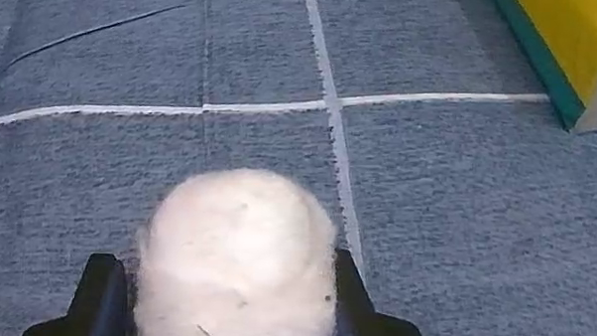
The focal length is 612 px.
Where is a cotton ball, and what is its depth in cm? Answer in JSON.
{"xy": [236, 293], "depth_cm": 9.7}
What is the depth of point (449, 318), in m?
0.116
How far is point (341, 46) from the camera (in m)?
0.168
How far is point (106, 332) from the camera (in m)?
0.098
